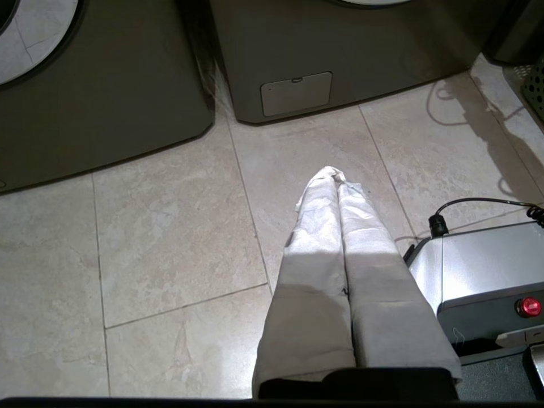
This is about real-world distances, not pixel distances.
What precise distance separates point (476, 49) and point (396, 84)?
0.760 feet

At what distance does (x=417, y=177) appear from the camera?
35.13 inches

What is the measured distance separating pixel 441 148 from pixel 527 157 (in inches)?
8.66

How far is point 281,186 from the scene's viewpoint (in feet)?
2.978

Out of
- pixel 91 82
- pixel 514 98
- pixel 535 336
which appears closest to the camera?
pixel 535 336

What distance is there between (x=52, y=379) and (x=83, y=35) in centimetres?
65.9

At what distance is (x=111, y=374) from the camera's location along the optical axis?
0.765 meters

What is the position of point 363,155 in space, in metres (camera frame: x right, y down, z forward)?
(0.233, -0.123, 0.928)

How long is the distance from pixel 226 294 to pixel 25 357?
42.5 cm

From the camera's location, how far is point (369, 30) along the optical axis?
0.763 m

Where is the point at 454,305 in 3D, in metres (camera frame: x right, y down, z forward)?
(0.268, 0.150, 0.520)

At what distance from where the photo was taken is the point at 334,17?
0.711 metres

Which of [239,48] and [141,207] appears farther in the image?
[141,207]

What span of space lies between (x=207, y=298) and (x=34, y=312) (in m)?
0.372

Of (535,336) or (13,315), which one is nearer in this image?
(535,336)

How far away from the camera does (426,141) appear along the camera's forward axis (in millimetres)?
933

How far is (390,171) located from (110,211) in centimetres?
68.8

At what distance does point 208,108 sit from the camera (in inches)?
36.57

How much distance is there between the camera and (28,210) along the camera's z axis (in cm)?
93.0

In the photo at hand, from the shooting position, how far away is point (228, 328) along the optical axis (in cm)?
78.2

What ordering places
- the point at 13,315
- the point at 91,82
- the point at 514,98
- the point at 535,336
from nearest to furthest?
the point at 535,336, the point at 91,82, the point at 13,315, the point at 514,98

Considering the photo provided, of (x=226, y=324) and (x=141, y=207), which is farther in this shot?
(x=141, y=207)

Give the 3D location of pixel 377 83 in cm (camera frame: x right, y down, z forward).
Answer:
(27.1, -30.9, 93.1)
